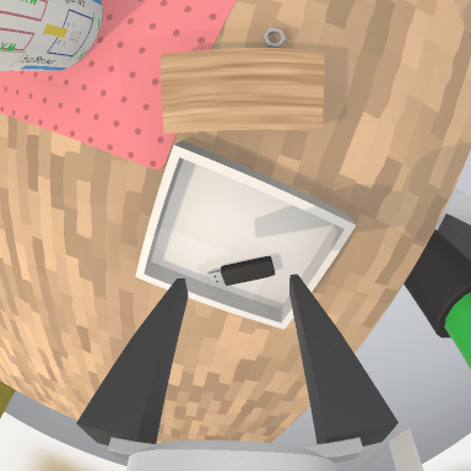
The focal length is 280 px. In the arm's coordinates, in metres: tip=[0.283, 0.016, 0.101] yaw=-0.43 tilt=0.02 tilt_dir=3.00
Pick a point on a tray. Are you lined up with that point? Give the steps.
Tray: at (237, 232)
Where the gripper would land: (241, 239)
Error right in the image ≈ -0.003 m
Error up in the image ≈ 0.006 m
Image right, in the arm's axes = (cos(yaw), sin(yaw)) = (cos(-0.43), sin(-0.43)) = (0.909, -0.417)
Image up, in the arm's axes = (-sin(yaw), cos(yaw)) = (0.417, 0.909)
Move = error right × image right + error up × image up = -0.003 × (0.909, -0.417) + 0.006 × (0.417, 0.909) = (0.000, 0.007) m
New position = tip + move = (0.283, 0.016) + (0.000, 0.007) = (0.283, 0.023) m
Distance to move = √(0.000² + 0.007²) = 0.007 m
Lined up (within 0.02 m)? 0.007 < 0.02, so yes
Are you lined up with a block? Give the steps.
Block: at (243, 90)
Where the gripper would land: (241, 239)
Error right in the image ≈ 0.007 m
Error up in the image ≈ 0.110 m
Image right, in the arm's axes = (cos(yaw), sin(yaw)) = (cos(-0.43), sin(-0.43)) = (0.909, -0.417)
Image up, in the arm's axes = (-sin(yaw), cos(yaw)) = (0.417, 0.909)
Move = error right × image right + error up × image up = 0.007 × (0.909, -0.417) + 0.110 × (0.417, 0.909) = (0.052, 0.097) m
New position = tip + move = (0.283, 0.016) + (0.052, 0.097) = (0.335, 0.113) m
Distance to move = √(0.052² + 0.097²) = 0.110 m
Lined up (within 0.02 m)? 0.110 ≥ 0.02, so no
